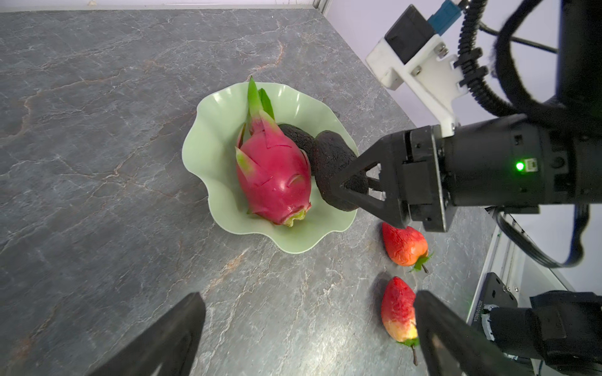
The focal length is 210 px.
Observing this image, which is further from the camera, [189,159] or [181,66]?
[181,66]

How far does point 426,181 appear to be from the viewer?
0.450 ft

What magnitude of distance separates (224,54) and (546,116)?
42.7 cm

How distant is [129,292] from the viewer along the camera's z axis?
204 millimetres

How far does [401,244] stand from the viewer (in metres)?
0.310

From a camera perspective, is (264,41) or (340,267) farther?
(264,41)

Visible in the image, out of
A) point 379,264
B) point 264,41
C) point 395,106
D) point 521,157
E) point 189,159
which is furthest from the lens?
point 395,106

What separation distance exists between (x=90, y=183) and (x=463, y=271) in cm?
57.2

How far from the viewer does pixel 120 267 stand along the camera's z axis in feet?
0.685

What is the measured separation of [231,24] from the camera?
16.64 inches

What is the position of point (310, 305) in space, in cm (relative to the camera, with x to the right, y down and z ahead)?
(0.9, 14.0, 26.2)

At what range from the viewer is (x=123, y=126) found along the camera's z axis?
0.264m

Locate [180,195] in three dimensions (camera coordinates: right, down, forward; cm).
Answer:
(-15.0, 1.1, 25.7)

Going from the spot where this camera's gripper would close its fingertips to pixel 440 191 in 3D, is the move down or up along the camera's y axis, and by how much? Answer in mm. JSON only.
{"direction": "up", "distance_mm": 47}

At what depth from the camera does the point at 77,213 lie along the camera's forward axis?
0.698 ft

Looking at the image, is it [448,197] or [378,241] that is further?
[378,241]

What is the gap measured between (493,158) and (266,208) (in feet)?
0.617

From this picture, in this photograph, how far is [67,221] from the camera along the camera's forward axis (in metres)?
0.207

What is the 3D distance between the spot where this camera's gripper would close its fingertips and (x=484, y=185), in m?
0.133

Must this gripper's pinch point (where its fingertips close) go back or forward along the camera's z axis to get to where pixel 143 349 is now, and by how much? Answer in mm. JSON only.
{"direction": "back", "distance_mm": 28}

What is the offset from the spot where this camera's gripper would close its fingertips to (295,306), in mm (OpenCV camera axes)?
(-9, 86, 161)

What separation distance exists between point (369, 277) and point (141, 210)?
305mm

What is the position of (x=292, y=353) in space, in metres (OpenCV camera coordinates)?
(-0.012, 0.175, 0.234)

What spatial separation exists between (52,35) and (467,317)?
2.364 feet

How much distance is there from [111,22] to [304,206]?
15.52 inches

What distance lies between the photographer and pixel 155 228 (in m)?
0.233

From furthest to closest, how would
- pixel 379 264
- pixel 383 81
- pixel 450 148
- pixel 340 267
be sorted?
1. pixel 379 264
2. pixel 340 267
3. pixel 383 81
4. pixel 450 148
